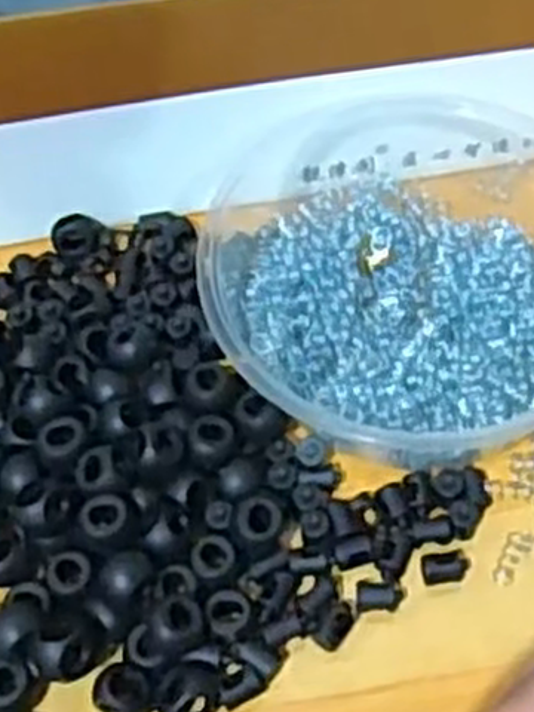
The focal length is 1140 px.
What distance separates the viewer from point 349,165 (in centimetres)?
44.9

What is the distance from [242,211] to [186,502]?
0.11 metres

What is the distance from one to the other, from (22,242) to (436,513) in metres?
0.19

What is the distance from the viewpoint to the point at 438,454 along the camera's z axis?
36.2 cm

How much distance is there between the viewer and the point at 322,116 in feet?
1.46

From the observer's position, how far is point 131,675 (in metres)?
0.35

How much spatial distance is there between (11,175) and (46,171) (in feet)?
0.04

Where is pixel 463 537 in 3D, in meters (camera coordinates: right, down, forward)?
(0.064, 0.059, 0.375)

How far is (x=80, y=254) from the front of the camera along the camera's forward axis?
44.2 centimetres

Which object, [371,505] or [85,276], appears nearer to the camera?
[371,505]

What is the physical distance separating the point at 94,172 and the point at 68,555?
0.15 meters

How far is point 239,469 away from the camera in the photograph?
0.38m

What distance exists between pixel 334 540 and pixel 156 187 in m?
0.16

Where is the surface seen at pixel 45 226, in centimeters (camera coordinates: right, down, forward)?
(-8.5, -5.1, 44.4)

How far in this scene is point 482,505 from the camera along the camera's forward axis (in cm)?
37.9

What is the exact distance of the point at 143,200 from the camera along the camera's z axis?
0.45 m

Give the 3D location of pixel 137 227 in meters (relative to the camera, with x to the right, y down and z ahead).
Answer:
(-0.051, -0.051, 0.449)

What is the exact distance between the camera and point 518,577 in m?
0.37

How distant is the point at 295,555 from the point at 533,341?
0.11 m
